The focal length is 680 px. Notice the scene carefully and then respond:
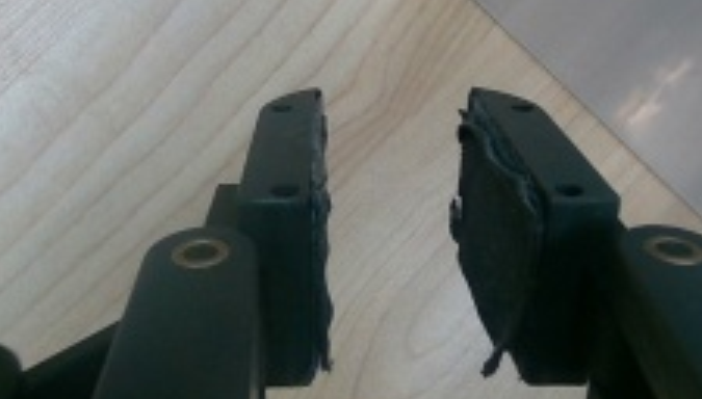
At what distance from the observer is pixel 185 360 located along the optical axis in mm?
63

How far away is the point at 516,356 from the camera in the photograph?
3.59 inches

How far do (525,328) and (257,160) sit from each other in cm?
4.3

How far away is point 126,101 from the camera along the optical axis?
18.7cm

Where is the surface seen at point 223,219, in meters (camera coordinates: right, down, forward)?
(-0.018, 0.003, 0.097)

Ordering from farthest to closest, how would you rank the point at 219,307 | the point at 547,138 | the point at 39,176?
the point at 39,176 > the point at 547,138 > the point at 219,307

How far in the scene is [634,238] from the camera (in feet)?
0.264

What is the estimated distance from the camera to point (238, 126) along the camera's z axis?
0.624ft

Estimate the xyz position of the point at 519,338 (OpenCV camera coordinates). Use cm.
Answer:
(2.2, 1.8, 9.0)

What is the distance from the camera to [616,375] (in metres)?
0.081

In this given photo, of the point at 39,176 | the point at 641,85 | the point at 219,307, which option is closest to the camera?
the point at 219,307

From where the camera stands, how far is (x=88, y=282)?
0.183 meters

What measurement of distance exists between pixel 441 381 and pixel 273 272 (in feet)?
0.391

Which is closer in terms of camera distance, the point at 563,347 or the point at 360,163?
the point at 563,347

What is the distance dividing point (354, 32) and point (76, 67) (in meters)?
0.079

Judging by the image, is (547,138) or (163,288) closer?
(163,288)

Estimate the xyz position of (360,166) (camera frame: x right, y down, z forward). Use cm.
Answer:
(0.3, -0.9, 19.3)

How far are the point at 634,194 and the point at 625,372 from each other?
13.6 cm

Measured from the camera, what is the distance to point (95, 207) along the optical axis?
0.184 m

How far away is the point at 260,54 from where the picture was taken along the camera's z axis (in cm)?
19.2

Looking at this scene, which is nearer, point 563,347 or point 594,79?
point 563,347

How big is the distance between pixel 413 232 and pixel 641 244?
116 millimetres
